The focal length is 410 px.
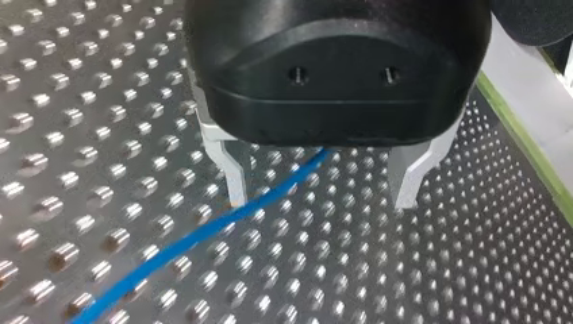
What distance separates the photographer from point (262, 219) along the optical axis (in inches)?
8.44

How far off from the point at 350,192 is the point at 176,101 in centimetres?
11.9

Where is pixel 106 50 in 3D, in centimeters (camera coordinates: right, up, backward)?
(-9.6, 6.4, -21.3)

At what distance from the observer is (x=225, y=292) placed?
182 millimetres

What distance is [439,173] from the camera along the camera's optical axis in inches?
13.31

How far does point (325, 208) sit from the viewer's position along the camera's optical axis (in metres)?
0.243

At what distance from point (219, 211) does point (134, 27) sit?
0.118 meters

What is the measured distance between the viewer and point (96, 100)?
195 mm

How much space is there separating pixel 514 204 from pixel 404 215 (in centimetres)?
16.5

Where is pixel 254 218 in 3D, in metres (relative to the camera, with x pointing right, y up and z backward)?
(-0.019, -0.022, -0.212)

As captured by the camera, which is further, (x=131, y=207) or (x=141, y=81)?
(x=141, y=81)

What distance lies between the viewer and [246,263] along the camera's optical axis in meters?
0.196

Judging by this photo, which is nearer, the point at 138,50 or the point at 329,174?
the point at 138,50

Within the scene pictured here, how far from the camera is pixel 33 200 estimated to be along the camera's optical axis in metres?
0.158

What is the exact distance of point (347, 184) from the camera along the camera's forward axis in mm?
266

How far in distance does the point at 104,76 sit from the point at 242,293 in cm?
12.5

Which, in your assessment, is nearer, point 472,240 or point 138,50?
point 138,50

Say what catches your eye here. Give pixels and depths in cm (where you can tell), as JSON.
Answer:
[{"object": "cable", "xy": [223, 223]}, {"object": "perforated plate", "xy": [102, 168], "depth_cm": 18.0}]
